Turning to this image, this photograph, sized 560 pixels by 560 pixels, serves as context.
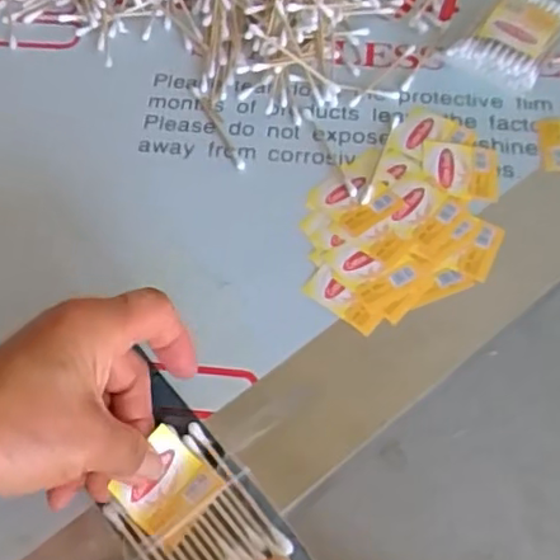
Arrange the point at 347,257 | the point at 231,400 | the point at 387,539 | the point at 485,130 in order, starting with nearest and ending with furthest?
the point at 231,400
the point at 347,257
the point at 485,130
the point at 387,539

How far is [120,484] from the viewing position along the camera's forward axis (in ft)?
1.036

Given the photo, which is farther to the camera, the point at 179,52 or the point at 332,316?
the point at 179,52

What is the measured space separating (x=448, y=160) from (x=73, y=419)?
272 mm

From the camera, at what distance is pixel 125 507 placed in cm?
31.9

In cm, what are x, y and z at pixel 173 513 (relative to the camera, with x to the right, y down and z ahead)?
(-4.7, 10.4, 32.1)

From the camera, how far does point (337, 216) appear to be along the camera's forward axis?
16.22 inches

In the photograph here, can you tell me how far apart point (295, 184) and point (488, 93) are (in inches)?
5.45

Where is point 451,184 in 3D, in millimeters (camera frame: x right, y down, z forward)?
(99, -55, 427)

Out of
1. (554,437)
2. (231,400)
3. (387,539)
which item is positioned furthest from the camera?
(554,437)

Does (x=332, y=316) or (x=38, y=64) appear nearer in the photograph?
(x=332, y=316)

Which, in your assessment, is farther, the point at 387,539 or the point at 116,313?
the point at 387,539

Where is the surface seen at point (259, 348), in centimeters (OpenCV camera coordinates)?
(-1.0, 3.5, 36.9)

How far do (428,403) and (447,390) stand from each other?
1.06 inches

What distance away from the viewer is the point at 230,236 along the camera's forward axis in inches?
15.93

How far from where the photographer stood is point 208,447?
0.339 m

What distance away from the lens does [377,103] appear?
0.459 m

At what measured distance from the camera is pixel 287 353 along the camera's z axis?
0.371 metres

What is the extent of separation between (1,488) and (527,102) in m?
0.372

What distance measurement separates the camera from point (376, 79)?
1.536 feet

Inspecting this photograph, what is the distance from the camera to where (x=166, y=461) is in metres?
0.331

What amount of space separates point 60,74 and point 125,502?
294mm

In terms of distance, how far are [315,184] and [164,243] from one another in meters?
0.095
